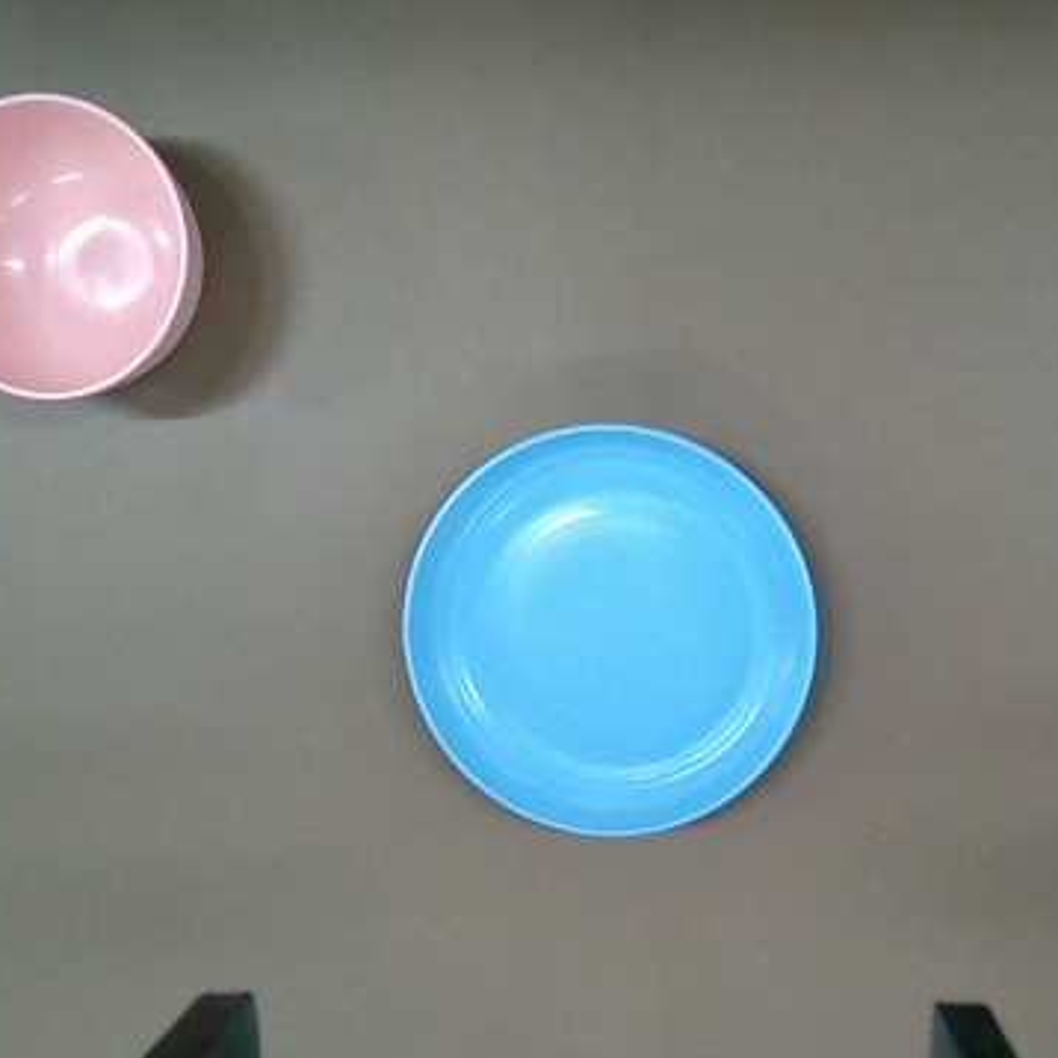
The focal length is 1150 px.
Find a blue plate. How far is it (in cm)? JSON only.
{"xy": [610, 630], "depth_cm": 56.4}
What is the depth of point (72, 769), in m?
0.599
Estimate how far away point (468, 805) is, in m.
0.585
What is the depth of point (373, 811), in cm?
58.9
